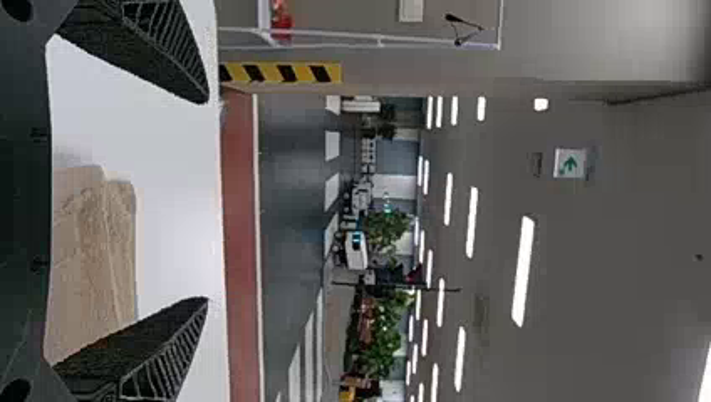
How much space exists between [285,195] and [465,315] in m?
4.525

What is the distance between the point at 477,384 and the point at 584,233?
397.0 centimetres

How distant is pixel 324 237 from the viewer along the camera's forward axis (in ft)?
22.140

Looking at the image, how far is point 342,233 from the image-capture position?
8.556 m

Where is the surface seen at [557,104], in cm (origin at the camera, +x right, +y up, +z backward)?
(192.9, 90.8, -344.6)

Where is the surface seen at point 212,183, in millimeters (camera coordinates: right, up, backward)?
(-202, 23, -510)

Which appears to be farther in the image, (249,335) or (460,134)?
(460,134)

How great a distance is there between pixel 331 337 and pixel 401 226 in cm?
343.7

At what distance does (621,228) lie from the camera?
2483mm

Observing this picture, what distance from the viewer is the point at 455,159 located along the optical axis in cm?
831.7

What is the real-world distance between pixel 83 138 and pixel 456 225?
310.59 inches

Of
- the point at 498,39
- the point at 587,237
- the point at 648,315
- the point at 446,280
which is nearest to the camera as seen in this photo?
the point at 498,39

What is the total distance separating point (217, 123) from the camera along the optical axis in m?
0.518

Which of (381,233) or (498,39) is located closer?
(498,39)

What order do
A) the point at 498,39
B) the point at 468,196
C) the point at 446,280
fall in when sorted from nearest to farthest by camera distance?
the point at 498,39, the point at 468,196, the point at 446,280

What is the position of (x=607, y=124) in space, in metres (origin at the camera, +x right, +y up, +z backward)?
(1.862, 0.553, -2.656)

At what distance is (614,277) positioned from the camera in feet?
8.312

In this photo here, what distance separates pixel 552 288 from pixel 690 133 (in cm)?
193.2

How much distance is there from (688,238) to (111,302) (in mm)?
2592

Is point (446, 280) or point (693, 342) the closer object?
point (693, 342)

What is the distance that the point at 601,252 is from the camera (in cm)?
270.0

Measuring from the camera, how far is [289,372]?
14.318 ft

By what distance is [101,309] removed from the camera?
30.1 centimetres
